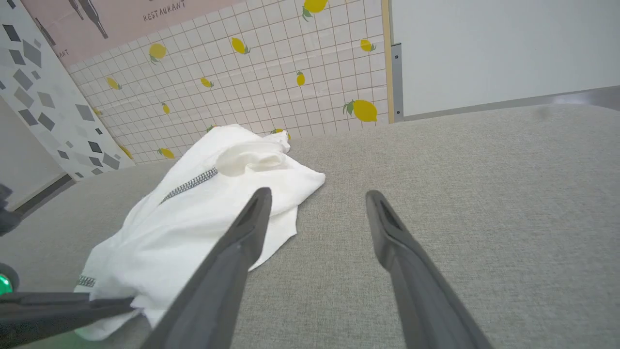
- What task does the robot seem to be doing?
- It seems to be handling a piece of fabric, perhaps to pick it up or fold it.
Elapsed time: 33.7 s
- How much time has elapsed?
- 33.7 seconds
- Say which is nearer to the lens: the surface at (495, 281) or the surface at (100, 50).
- The surface at (495, 281) is nearer.
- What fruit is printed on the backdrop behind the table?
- Yellow lemons
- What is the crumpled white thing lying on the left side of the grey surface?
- It is a white cloth with a dark stripe of marking on it.
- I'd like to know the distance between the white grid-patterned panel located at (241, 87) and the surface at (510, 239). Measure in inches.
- Best guess: 36 in.
